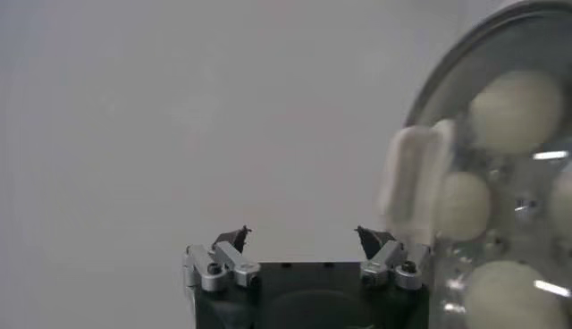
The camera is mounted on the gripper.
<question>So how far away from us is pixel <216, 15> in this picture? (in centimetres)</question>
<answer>56.6 centimeters</answer>
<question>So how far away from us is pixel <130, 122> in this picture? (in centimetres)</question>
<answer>51.5 centimeters</answer>
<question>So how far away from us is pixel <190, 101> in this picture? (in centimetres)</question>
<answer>54.2 centimeters</answer>
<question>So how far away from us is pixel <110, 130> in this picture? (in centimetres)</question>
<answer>50.7 centimeters</answer>
